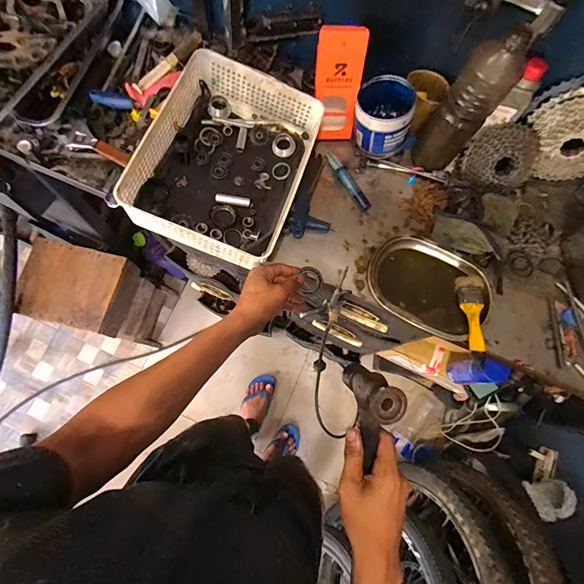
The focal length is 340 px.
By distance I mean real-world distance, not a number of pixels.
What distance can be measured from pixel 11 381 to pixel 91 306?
68.2 centimetres

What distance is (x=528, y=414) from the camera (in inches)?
45.59

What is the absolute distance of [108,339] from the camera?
1416 mm

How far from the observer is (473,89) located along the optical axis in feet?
1.61

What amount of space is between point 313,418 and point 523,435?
731 mm

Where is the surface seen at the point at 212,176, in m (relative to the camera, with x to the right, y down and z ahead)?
(-0.143, -0.209, 0.612)

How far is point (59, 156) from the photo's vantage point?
64.5cm

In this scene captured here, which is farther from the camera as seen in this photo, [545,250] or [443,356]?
[443,356]

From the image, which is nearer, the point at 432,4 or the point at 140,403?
the point at 140,403

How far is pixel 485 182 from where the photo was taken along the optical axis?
24.47 inches

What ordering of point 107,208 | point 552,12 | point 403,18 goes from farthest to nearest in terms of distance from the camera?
point 107,208, point 403,18, point 552,12

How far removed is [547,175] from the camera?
634 mm

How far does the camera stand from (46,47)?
61.2 cm

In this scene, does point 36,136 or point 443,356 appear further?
point 443,356

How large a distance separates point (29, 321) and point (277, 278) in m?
1.36

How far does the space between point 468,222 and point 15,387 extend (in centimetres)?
167.1

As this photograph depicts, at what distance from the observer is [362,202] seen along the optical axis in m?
0.64

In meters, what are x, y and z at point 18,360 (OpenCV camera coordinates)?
(-1.103, 0.275, 1.366)

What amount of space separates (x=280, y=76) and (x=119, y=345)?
120.4 cm

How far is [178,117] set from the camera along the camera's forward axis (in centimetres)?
59.8

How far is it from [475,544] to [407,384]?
0.61m

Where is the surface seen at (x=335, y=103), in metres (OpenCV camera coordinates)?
(0.080, -0.342, 0.616)

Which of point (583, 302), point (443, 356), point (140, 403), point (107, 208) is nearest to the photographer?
point (140, 403)
